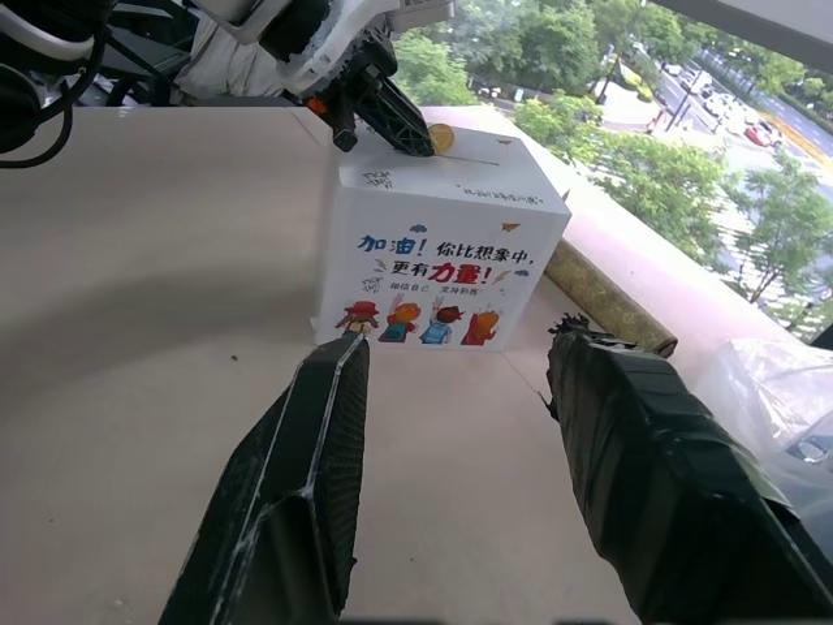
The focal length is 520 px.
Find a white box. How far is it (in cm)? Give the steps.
Pixel: (440, 244)
Endpoints: (329, 233), (556, 244)
Size in pixels = sqrt((556 - 329)^2 + (244 - 233)^2) = 227 px
Physical size ≈ 17.2 cm
Distance = focal length * physical size / size in pixels = 520 * 17.2 / 227 = 39.4 cm
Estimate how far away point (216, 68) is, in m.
1.08
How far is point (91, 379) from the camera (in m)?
0.34
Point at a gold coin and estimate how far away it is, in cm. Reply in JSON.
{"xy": [440, 133], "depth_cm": 40.4}
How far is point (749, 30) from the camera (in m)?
0.61
